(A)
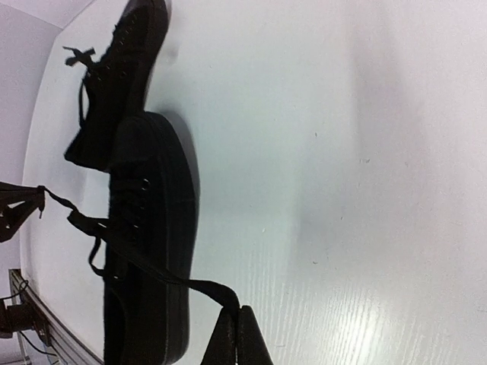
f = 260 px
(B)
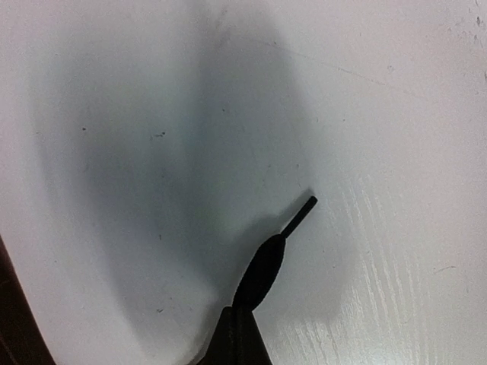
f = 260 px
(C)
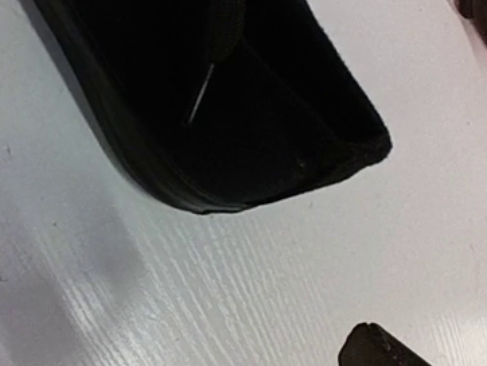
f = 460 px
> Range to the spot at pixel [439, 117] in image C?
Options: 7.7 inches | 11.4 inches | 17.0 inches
11.4 inches
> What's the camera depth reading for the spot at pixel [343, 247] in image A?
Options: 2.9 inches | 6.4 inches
6.4 inches
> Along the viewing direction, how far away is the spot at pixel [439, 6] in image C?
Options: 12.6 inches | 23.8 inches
12.6 inches
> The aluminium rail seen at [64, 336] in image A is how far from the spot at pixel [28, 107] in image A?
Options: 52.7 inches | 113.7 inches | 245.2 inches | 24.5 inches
24.5 inches
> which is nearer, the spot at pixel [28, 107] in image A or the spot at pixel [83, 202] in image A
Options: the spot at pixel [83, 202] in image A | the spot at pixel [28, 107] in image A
the spot at pixel [83, 202] in image A
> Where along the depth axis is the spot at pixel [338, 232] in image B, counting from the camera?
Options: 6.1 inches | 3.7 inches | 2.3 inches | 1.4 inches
3.7 inches
